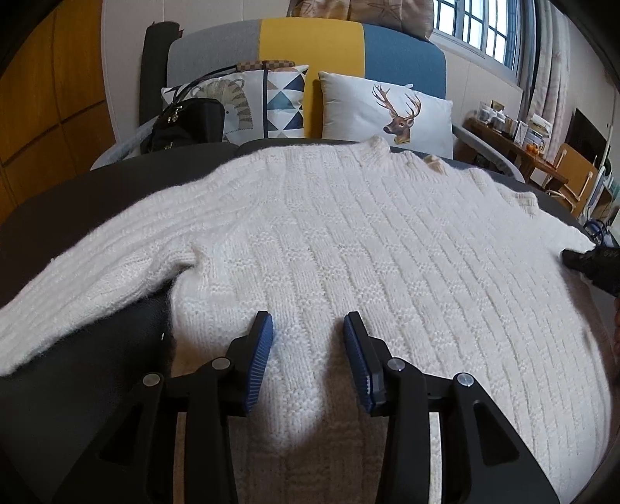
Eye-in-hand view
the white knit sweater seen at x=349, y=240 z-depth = 16.6 cm
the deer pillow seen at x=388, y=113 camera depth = 62.2 cm
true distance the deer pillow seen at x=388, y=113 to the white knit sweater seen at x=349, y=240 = 68.1 cm
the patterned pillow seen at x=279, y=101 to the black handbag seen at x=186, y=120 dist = 27.8 cm
